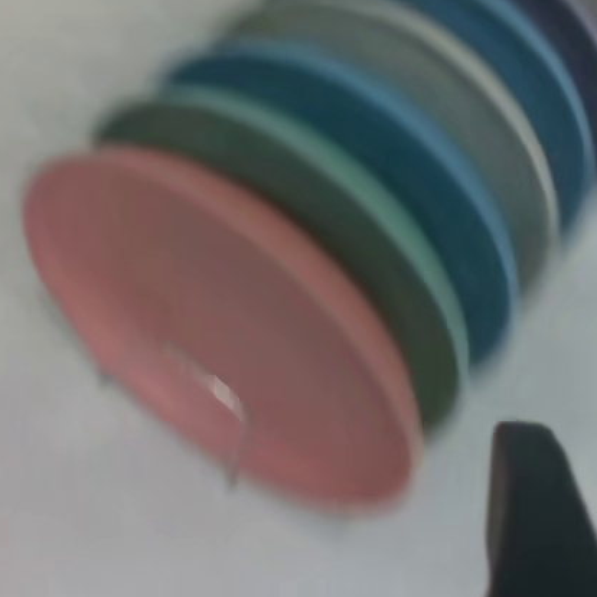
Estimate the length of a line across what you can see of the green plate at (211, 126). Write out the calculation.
Real span ≈ 15.3 cm
Edge pixels: (161, 95), (468, 360)
Apparent span = √((468 − 161)² + (360 − 95)²) = 406 px
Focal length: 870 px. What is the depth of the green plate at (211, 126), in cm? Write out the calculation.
Depth = focal length × real span / apparent span = 870 × 15.3 / 406 = 32.8 cm
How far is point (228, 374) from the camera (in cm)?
41.7
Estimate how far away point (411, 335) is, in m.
0.325
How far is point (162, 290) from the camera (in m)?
0.398
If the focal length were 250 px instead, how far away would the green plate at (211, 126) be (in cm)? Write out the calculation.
Depth = focal length × real span / apparent span = 250 × 15.3 / 406 = 9.4 cm
